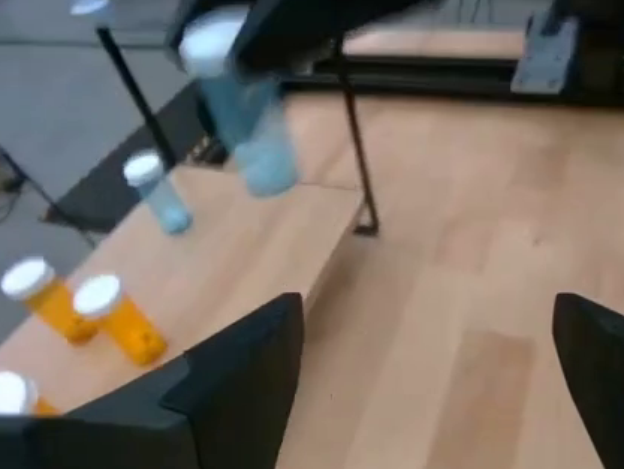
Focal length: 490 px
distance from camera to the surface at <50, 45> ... 3.60 m
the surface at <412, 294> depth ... 0.36 m
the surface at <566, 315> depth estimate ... 0.09 m
